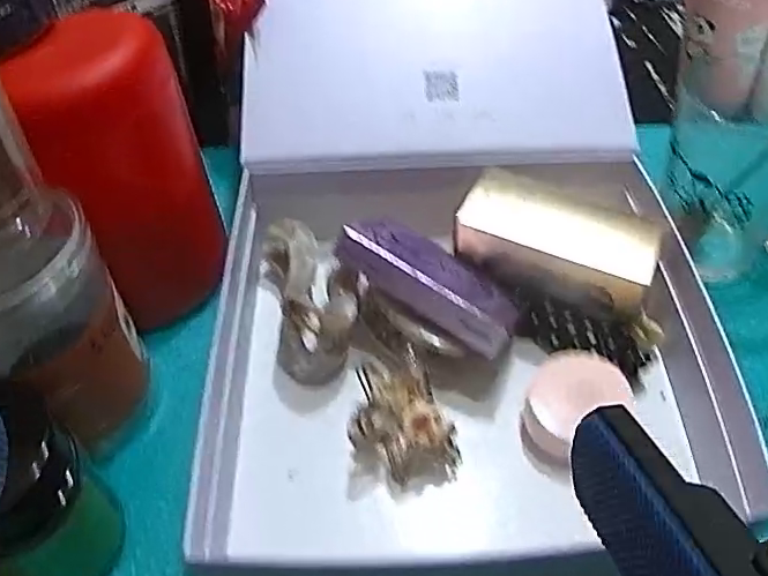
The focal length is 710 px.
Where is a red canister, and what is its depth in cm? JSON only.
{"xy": [96, 96], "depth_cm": 29.8}
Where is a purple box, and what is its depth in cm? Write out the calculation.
Pixel: (410, 268)
Edge pixels: (343, 227), (510, 332)
Apparent span = sqrt((510 - 343)**2 + (332 - 227)**2) = 197 px
Physical span ~ 9.1 cm
Depth = focal length * physical span / apparent span = 710 * 9.1 / 197 = 32.8 cm
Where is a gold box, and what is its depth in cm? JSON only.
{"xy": [526, 231], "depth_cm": 32.2}
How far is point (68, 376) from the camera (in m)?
0.28
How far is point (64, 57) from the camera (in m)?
0.31
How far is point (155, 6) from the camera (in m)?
0.41
